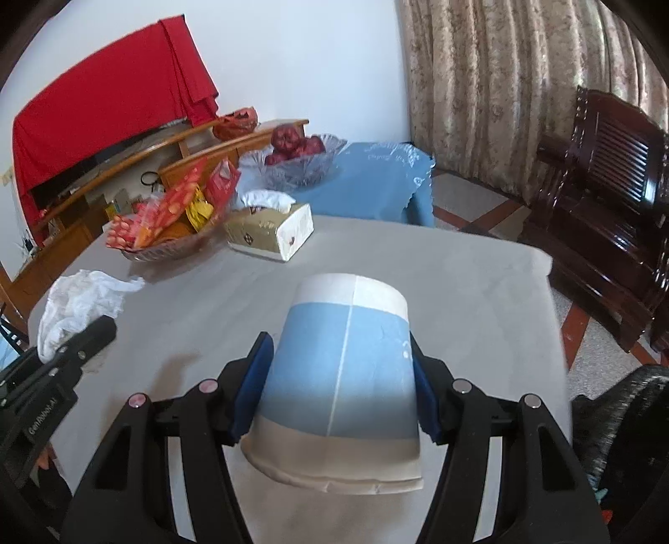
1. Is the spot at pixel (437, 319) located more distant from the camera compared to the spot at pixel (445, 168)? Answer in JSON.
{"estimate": false}
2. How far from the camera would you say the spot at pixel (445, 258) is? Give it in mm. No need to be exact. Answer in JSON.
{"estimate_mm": 328}
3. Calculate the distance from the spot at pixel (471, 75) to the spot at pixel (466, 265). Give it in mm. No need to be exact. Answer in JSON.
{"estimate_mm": 1896}
